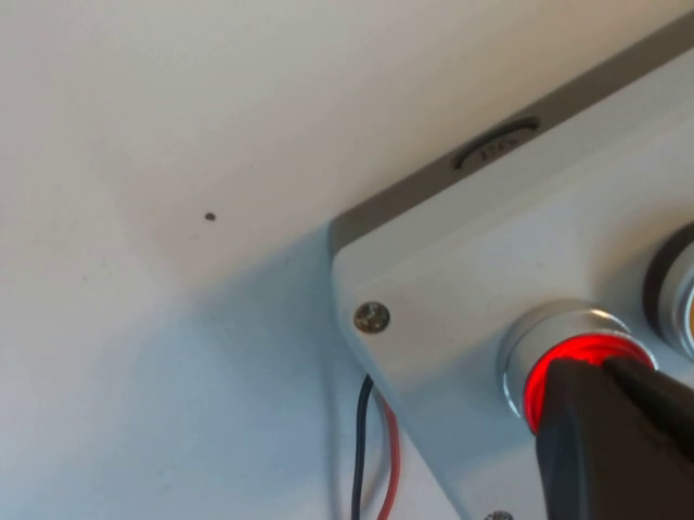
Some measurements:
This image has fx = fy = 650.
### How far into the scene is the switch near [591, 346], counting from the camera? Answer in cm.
Roughly 11.5 cm.

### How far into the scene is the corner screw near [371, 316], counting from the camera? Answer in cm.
Roughly 12.3 cm.

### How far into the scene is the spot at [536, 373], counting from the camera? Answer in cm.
Roughly 11.6 cm.

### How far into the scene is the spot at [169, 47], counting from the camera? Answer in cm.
Roughly 17.1 cm.

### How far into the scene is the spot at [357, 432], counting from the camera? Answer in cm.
Roughly 20.5 cm.

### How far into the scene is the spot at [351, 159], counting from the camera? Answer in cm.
Roughly 18.1 cm.

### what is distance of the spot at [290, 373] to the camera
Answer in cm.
Roughly 19.9 cm.

